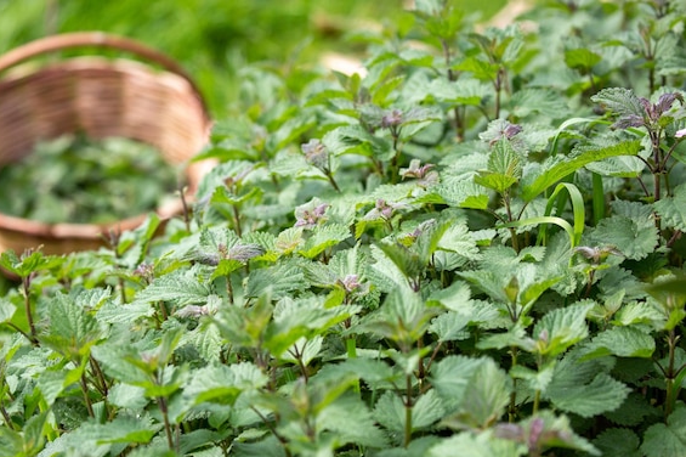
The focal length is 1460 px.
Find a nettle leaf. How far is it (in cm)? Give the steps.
Location: (574, 164)
Opposite edges: (522, 187), (638, 140)
Apparent size = sqrt((638 - 522)**2 + (187 - 140)**2) = 125 px
Physical size ~ 8.7 cm
Distance from the camera = focal length * physical size / apparent size = 1460 * 8.7 / 125 = 101.6 cm
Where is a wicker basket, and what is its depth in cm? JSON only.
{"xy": [58, 111], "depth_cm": 197.7}
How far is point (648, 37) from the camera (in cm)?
121.1
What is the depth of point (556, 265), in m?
1.013
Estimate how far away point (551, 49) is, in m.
1.336
